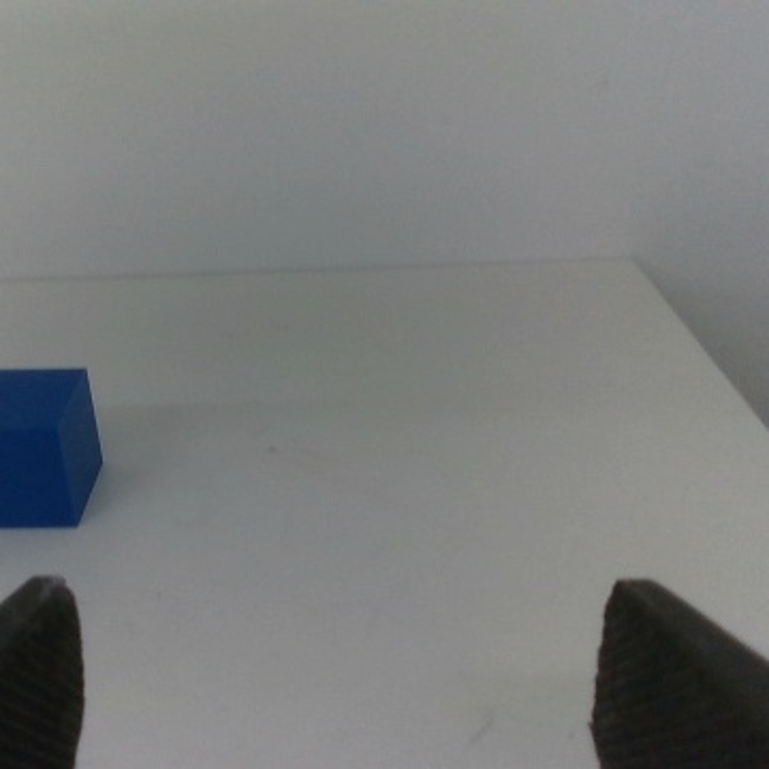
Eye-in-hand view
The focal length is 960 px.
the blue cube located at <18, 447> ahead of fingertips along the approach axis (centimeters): 25.7
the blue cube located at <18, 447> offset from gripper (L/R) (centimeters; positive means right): -11.8
